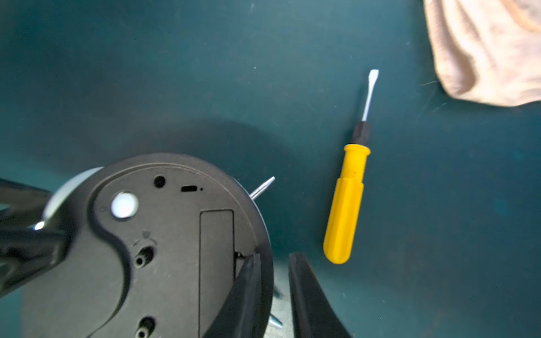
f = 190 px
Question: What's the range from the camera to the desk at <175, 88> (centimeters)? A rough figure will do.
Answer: 15 centimeters

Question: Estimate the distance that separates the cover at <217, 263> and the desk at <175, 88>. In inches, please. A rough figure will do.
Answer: 5 inches

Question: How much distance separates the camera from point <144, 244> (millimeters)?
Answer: 88 millimeters

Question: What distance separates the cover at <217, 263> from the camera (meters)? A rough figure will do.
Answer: 0.09 meters

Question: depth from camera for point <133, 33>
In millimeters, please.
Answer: 156 millimeters

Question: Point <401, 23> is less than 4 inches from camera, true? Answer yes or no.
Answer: No

